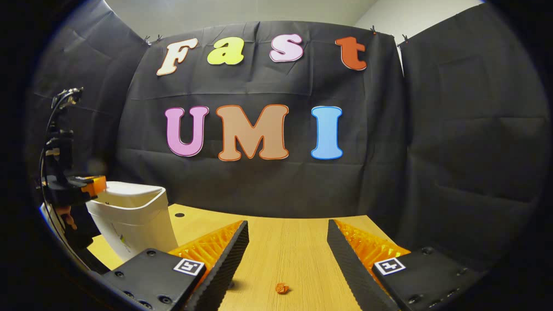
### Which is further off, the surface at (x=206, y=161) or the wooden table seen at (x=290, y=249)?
surface at (x=206, y=161)

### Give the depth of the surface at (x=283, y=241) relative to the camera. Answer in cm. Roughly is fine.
64

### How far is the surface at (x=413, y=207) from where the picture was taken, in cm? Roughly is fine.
78

